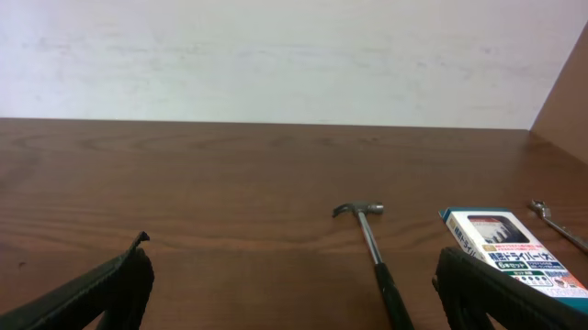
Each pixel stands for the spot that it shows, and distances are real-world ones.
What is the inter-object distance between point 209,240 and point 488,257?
29.1 cm

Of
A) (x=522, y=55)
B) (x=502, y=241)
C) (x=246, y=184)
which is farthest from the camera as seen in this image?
(x=522, y=55)

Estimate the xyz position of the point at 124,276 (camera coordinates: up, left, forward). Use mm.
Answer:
(-31, 46, 82)

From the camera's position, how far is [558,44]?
553 mm

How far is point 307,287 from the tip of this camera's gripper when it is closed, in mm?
209

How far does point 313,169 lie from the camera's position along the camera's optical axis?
47.2 centimetres

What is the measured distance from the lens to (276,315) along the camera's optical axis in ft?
0.851

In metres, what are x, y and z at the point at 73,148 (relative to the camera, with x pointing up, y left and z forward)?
(0.026, 0.367, 0.500)

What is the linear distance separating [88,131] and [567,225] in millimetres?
768

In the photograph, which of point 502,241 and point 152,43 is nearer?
point 502,241

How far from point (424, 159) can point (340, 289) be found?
32.3cm

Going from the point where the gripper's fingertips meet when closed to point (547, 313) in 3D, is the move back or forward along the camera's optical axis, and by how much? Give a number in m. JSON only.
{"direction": "back", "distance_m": 0.035}

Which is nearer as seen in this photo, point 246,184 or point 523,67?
point 246,184

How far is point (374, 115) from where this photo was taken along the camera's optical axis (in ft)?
2.025

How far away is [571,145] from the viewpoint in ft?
1.807

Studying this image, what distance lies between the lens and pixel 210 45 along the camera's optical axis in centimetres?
53.4

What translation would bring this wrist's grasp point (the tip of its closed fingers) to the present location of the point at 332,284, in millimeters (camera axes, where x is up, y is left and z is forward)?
(-83, -40, 194)

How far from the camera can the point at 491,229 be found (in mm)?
333

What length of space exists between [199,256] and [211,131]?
1.036 feet

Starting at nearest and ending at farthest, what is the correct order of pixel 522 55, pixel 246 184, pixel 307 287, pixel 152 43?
pixel 307 287 < pixel 246 184 < pixel 152 43 < pixel 522 55

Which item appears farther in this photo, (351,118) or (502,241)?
(351,118)

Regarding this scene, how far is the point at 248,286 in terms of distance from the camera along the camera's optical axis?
284 millimetres

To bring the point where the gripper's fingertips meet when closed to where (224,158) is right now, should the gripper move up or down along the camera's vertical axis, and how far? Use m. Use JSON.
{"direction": "up", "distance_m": 0.044}

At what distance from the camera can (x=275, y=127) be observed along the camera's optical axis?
60.4 cm

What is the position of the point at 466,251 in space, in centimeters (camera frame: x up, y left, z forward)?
(-9.7, -19.3, 32.5)

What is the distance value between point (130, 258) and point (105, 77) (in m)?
0.591

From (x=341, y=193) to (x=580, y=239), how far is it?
0.282 meters
